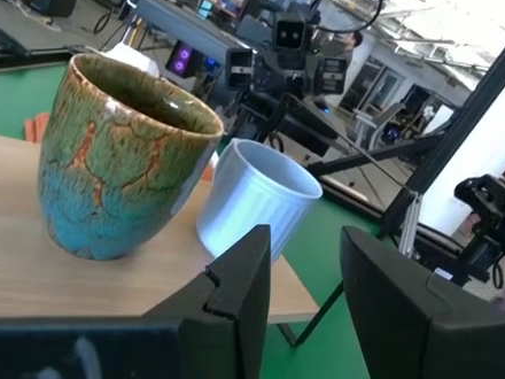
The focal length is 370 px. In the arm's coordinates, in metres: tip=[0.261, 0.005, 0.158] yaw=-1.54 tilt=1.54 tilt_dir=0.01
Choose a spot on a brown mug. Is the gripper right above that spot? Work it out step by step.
Brown mug: at (121, 154)
Spot straight below the gripper: below the image
Error right in the image ≈ -0.081 m
Error up in the image ≈ 0.110 m
Image right, in the arm's axes = (cos(yaw), sin(yaw)) = (cos(-1.54), sin(-1.54)) = (0.031, -1.000)
Image up, in the arm's axes = (-sin(yaw), cos(yaw)) = (1.000, 0.031)
Move = error right × image right + error up × image up = -0.081 × (0.031, -1.000) + 0.110 × (1.000, 0.031) = (0.107, 0.084) m
Goal = tip + move = (0.261, 0.005) + (0.107, 0.084) = (0.368, 0.089) m
Distance to move = √(0.107² + 0.084²) = 0.136 m
Lined up (within 0.02 m)? 0.136 ≥ 0.02, so no
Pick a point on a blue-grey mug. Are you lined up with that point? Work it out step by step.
Blue-grey mug: at (254, 200)
Spot straight below the gripper: below the image
Error right in the image ≈ 0.014 m
Error up in the image ≈ 0.181 m
Image right, in the arm's axes = (cos(yaw), sin(yaw)) = (cos(-1.54), sin(-1.54)) = (0.031, -1.000)
Image up, in the arm's axes = (-sin(yaw), cos(yaw)) = (1.000, 0.031)
Move = error right × image right + error up × image up = 0.014 × (0.031, -1.000) + 0.181 × (1.000, 0.031) = (0.181, -0.008) m
Goal = tip + move = (0.261, 0.005) + (0.181, -0.008) = (0.442, -0.003) m
Distance to move = √(0.181² + (-0.008)²) = 0.181 m
Lined up (within 0.02 m)? 0.181 ≥ 0.02, so no
